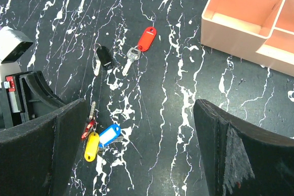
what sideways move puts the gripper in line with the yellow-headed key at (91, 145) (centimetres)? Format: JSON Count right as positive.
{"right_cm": -9}
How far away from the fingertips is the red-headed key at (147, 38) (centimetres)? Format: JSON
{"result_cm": 22}
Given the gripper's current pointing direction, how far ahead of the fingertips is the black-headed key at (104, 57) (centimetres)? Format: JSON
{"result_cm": 18}
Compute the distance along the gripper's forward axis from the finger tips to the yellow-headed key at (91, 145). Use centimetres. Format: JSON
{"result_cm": 5}
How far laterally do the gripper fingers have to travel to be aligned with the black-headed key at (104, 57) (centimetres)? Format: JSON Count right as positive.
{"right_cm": -7}
